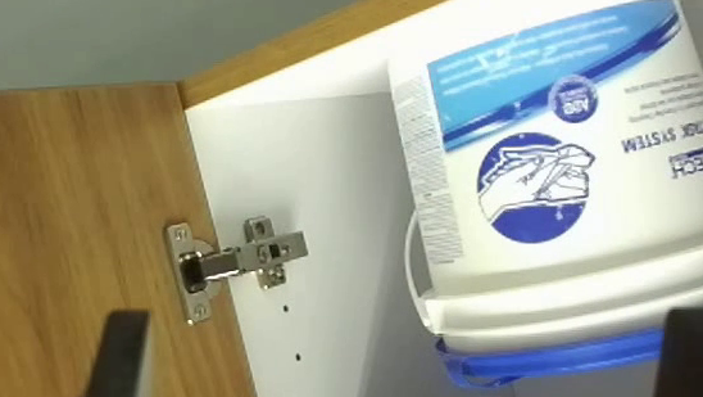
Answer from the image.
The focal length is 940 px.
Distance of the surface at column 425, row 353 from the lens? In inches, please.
about 26.5 in
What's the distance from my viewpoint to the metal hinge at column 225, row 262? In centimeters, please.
about 52.9 cm
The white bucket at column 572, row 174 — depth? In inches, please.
about 18.7 in
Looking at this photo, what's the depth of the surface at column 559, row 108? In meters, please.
about 0.477 m
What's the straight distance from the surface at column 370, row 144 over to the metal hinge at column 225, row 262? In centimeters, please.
about 18.6 cm
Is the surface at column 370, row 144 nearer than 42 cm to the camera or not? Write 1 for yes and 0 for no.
0
